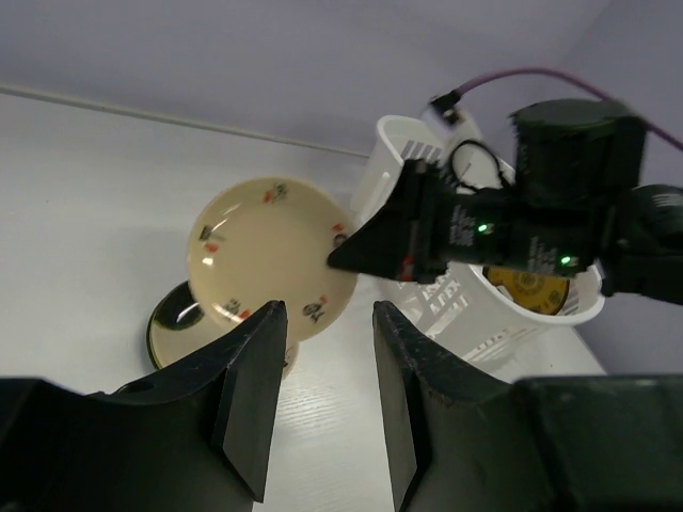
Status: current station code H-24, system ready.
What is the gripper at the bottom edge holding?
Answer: It doesn't appear to be holding anything.
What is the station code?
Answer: H-24
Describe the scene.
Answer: A black robot arm on the right is at the edge of a cream plate with small floral decorations, above a white surface. Another plate, partly dark and partly cream, is below it, and a white slotted basket with a yellow item inside stands on the right. Two dark gripper fingers are in the foreground.
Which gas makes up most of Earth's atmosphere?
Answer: Nitrogen
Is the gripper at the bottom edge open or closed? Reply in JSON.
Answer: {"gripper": "open"}
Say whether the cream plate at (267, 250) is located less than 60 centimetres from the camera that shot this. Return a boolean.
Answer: True
